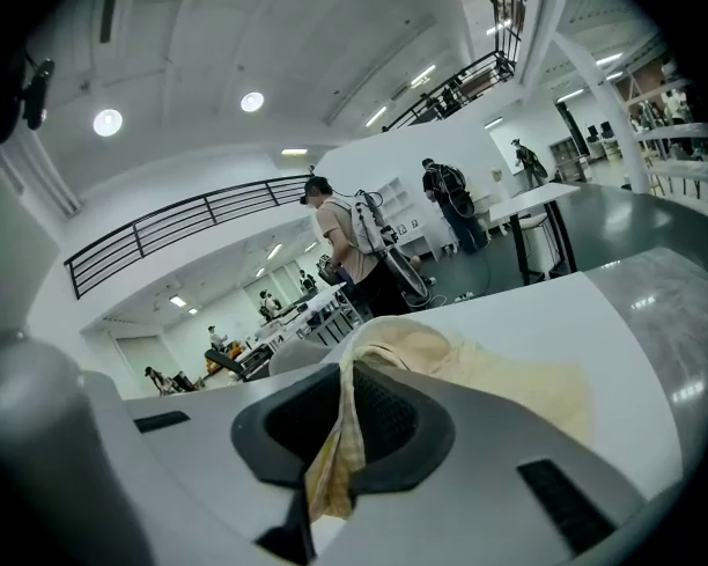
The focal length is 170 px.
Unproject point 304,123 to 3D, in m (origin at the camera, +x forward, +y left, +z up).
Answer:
(4.881, 1.774, 5.872)

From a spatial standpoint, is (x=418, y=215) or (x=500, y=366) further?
(x=418, y=215)

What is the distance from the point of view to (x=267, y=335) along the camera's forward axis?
170.0cm

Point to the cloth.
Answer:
(341, 446)

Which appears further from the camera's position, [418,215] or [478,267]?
[418,215]

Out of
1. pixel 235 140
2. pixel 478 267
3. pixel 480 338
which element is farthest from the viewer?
pixel 235 140

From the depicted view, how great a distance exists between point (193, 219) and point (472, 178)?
5.423 metres

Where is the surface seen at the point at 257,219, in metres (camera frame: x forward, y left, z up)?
(3.348, 2.092, 1.373)

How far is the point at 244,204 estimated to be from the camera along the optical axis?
334.7 centimetres

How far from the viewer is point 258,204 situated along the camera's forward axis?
355.8cm

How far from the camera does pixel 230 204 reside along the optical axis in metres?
3.125

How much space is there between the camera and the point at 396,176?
3.334 m

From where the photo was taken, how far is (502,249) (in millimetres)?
2109

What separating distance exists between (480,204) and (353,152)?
3087 mm

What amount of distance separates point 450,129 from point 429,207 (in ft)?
5.270

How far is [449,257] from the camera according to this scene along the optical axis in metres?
3.073

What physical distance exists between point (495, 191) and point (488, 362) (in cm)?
364.9

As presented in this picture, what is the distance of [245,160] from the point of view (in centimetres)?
357.7
